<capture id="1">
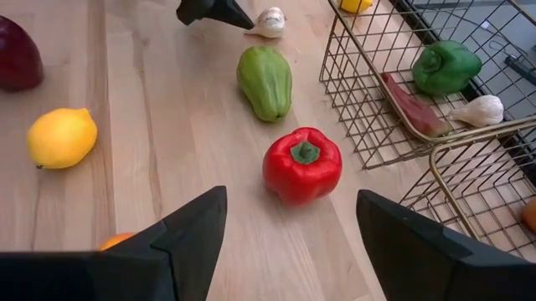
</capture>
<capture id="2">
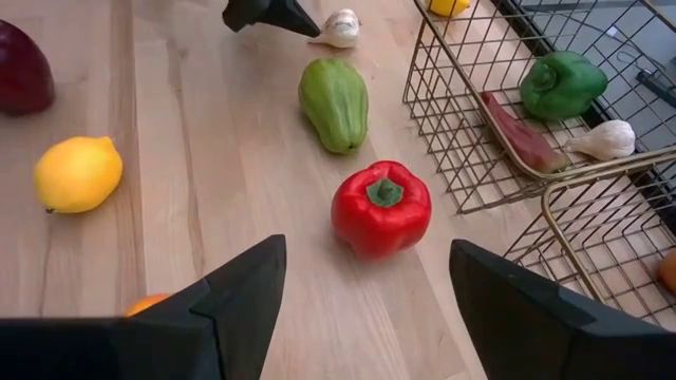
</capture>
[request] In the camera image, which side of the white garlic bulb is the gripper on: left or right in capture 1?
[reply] left
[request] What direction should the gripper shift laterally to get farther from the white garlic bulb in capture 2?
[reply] left
